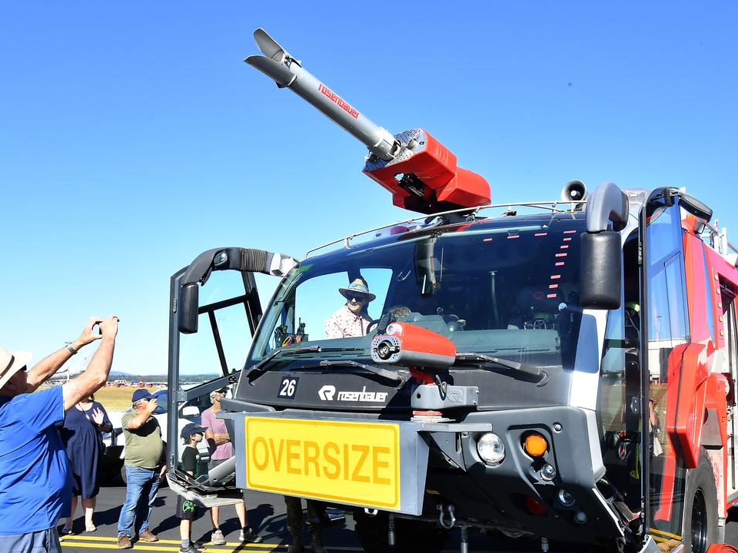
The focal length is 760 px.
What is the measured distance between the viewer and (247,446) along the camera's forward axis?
4.59 m

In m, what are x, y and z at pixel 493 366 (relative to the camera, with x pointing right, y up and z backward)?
(0.65, -0.47, -3.92)

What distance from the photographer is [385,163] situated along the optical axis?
5.65 m

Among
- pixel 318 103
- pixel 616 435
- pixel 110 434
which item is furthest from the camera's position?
pixel 110 434

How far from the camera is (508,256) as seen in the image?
4.54 meters

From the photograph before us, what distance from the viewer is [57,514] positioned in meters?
4.31

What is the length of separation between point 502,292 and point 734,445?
3.47 meters

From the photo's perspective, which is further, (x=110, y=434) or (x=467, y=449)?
(x=110, y=434)

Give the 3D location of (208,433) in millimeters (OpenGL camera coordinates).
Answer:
(-1309, -1287, -6336)

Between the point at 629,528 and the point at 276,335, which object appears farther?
the point at 276,335

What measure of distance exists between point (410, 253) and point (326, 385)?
1117 mm

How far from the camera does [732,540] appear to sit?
25.8 ft

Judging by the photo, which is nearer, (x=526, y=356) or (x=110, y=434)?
(x=526, y=356)

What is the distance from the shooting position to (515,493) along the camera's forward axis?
3.98 meters

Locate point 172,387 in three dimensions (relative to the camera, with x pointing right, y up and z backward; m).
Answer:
(-1.40, -0.80, -5.55)

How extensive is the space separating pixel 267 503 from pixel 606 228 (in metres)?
8.44

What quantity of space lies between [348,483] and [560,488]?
110cm

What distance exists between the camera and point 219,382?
19.5 feet

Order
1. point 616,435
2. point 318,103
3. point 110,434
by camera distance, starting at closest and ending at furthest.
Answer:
point 616,435, point 318,103, point 110,434

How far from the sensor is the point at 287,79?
185 inches

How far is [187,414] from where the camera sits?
5.76 meters

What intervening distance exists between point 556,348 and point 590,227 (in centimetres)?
68

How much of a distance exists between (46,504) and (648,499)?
319 cm
